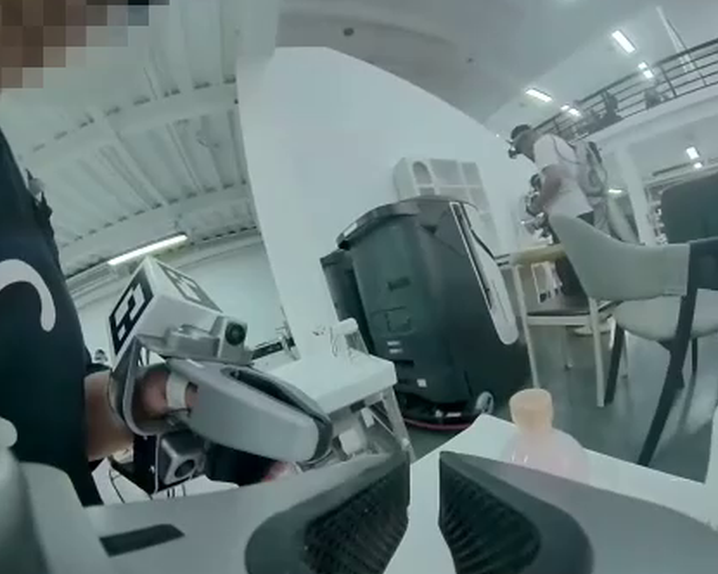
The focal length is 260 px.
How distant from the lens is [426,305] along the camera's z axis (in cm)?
104.4

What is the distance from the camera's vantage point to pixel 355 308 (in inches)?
60.52

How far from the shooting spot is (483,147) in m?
3.047

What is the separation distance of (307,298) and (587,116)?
642.9 cm

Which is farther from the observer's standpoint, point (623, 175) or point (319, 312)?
point (623, 175)

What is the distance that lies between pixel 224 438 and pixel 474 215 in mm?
1367

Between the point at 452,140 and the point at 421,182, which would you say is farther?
the point at 452,140

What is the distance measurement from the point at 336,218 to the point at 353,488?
7.660 feet

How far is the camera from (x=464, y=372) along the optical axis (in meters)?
1.006

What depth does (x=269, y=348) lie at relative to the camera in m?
2.343

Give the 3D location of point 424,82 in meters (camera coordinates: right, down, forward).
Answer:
(1.124, -4.236, 4.619)

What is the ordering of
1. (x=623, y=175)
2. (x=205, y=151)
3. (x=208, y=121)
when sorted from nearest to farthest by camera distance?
(x=208, y=121)
(x=205, y=151)
(x=623, y=175)

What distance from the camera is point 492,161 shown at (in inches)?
119.74

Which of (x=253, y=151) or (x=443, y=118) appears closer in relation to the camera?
(x=253, y=151)

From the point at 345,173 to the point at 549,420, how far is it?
2.543 metres

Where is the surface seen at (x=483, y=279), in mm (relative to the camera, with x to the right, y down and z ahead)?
(573, -47, 1125)

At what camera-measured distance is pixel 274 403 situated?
139mm

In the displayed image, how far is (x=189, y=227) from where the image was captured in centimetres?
377.1

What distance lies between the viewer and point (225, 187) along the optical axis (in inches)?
130.62

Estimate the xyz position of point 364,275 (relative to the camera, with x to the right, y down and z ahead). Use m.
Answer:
(0.025, -0.057, 1.321)

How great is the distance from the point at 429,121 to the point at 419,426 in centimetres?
322.4

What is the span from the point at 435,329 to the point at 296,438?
3.194 feet

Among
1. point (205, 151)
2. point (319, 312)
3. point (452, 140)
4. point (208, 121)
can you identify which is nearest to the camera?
point (319, 312)
